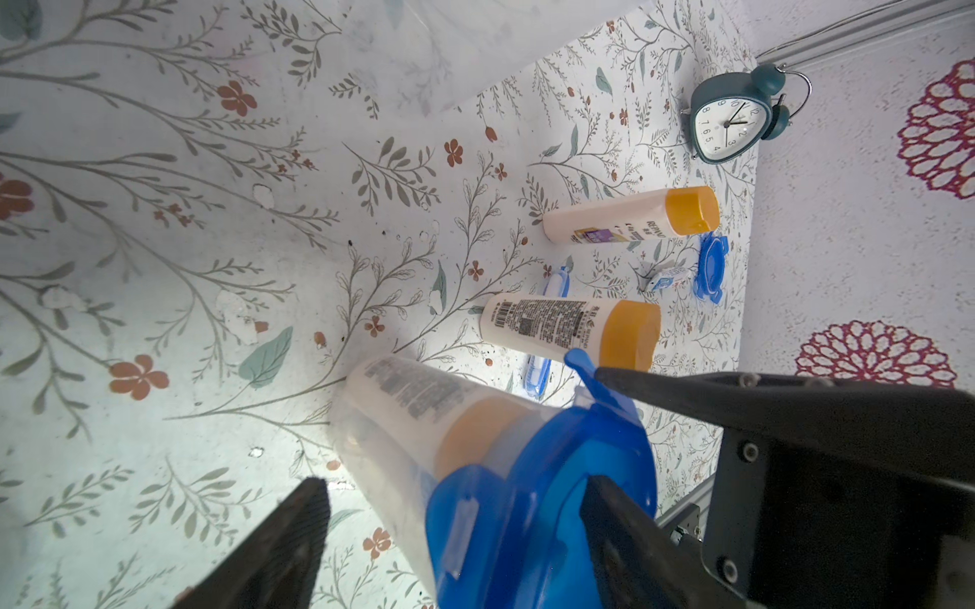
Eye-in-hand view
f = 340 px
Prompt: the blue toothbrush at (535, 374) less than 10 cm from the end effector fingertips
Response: No.

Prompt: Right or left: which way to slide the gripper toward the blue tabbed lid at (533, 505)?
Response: right

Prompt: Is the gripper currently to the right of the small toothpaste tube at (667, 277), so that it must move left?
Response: No.

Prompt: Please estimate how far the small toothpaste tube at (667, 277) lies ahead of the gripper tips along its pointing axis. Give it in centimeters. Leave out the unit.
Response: 31.4

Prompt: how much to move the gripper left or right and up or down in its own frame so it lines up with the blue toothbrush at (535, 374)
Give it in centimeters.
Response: 6.0 right, 9.3 down

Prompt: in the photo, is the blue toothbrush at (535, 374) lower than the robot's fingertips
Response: No.

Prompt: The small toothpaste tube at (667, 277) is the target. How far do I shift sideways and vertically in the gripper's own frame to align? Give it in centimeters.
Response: 24.5 right, 7.2 down

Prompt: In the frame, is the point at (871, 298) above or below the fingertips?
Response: Above.

